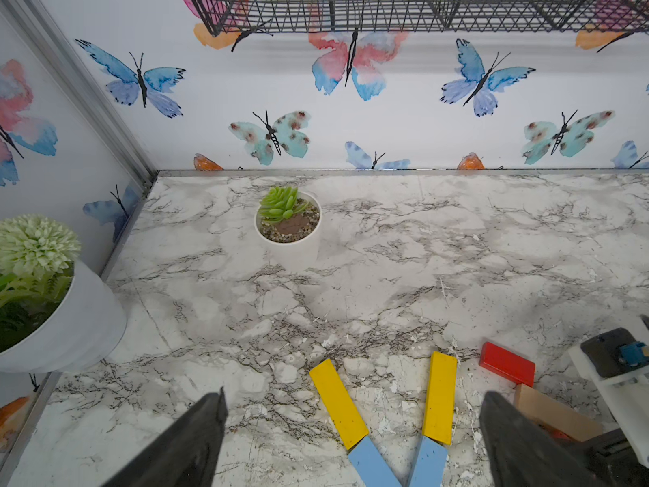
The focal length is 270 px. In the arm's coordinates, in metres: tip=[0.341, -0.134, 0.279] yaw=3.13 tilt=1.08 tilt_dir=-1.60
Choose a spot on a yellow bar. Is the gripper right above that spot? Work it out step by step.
Yellow bar: pixel (349, 423)
Spot straight below the gripper: (336, 438)
Gap right in the picture ≈ 0.015 m
Gap up in the picture ≈ 0.013 m
Picture right, in the arm's axes = (cos(yaw), sin(yaw)) = (cos(3.13), sin(3.13)) = (-1.000, 0.012)
Picture up, in the arm's axes = (-sin(yaw), cos(yaw)) = (-0.012, -1.000)
Move = gap right × picture right + gap up × picture up = 0.015 × (-1.000, 0.012) + 0.013 × (-0.012, -1.000) = (-0.015, -0.013) m
Goal = tip + move = (0.341, -0.134) + (-0.015, -0.013) = (0.326, -0.147) m
Distance to move = √((-0.015)² + (-0.013)²) = 0.01985 m
Lined up (within 0.02 m)? 0.01985 < 0.02, so yes
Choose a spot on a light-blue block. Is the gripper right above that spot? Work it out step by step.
Light-blue block: pixel (433, 453)
Spot straight below the gripper: (336, 438)
Gap right in the picture ≈ 0.105 m
Gap up in the picture ≈ -0.014 m
Picture right, in the arm's axes = (cos(yaw), sin(yaw)) = (cos(3.13), sin(3.13)) = (-1.000, 0.012)
Picture up, in the arm's axes = (-sin(yaw), cos(yaw)) = (-0.012, -1.000)
Move = gap right × picture right + gap up × picture up = 0.105 × (-1.000, 0.012) + (-0.014) × (-0.012, -1.000) = (-0.105, 0.015) m
Goal = tip + move = (0.341, -0.134) + (-0.105, 0.015) = (0.236, -0.119) m
Distance to move = √((-0.105)² + 0.015²) = 0.106 m
Lined up (within 0.02 m)? 0.106 ≥ 0.02, so no
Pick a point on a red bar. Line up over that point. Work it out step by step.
Red bar: pixel (503, 362)
Spot straight below the gripper: (336, 438)
Gap right in the picture ≈ 0.209 m
Gap up in the picture ≈ 0.074 m
Picture right, in the arm's axes = (cos(yaw), sin(yaw)) = (cos(3.13), sin(3.13)) = (-1.000, 0.012)
Picture up, in the arm's axes = (-sin(yaw), cos(yaw)) = (-0.012, -1.000)
Move = gap right × picture right + gap up × picture up = 0.209 × (-1.000, 0.012) + 0.074 × (-0.012, -1.000) = (-0.210, -0.071) m
Goal = tip + move = (0.341, -0.134) + (-0.210, -0.071) = (0.131, -0.205) m
Distance to move = √((-0.210)² + (-0.071)²) = 0.222 m
Already lined up (within 0.02 m)? 0.222 ≥ 0.02, so no
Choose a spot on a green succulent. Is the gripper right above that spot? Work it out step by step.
Green succulent: pixel (279, 207)
Spot straight below the gripper: (336, 438)
Gap right in the picture ≈ -0.080 m
Gap up in the picture ≈ 0.229 m
Picture right, in the arm's axes = (cos(yaw), sin(yaw)) = (cos(3.13), sin(3.13)) = (-1.000, 0.012)
Picture up, in the arm's axes = (-sin(yaw), cos(yaw)) = (-0.012, -1.000)
Move = gap right × picture right + gap up × picture up = -0.080 × (-1.000, 0.012) + 0.229 × (-0.012, -1.000) = (0.077, -0.230) m
Goal = tip + move = (0.341, -0.134) + (0.077, -0.230) = (0.418, -0.364) m
Distance to move = √(0.077² + (-0.230)²) = 0.243 m
Lined up (within 0.02 m)? 0.243 ≥ 0.02, so no
